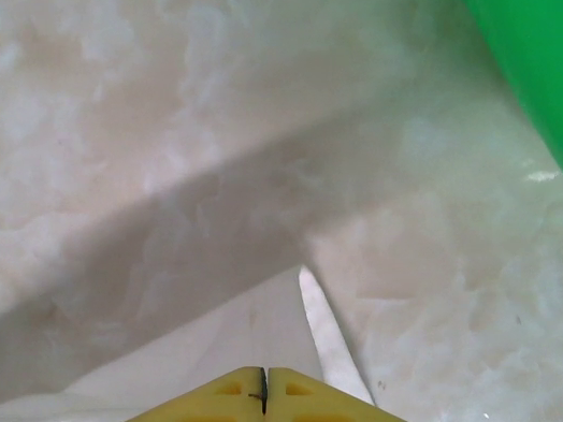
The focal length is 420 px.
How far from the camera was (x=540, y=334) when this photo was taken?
17.0 cm

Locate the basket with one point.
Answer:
(543, 66)

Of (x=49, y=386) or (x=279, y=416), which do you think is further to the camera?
(x=49, y=386)

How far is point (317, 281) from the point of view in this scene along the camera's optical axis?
0.602ft

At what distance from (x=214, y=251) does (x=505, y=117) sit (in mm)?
132

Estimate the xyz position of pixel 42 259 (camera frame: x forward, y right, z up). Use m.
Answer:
(0.204, -0.120, -0.024)

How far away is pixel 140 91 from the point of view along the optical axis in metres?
0.20

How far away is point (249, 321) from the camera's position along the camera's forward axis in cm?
18.7

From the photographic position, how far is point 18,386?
20.8cm

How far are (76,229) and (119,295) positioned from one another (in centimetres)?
3.9

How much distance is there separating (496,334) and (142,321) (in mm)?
156

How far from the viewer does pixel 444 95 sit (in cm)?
17.5

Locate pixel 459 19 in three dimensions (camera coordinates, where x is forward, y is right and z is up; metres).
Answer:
(0.174, 0.071, 0.076)

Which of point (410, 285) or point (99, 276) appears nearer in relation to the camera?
point (410, 285)

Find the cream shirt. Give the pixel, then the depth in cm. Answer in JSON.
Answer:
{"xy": [263, 323], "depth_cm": 18.6}

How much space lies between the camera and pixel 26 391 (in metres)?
0.21

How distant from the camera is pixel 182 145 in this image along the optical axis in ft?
0.63

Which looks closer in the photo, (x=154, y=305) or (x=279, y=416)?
(x=279, y=416)

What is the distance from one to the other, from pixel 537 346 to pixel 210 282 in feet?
0.46
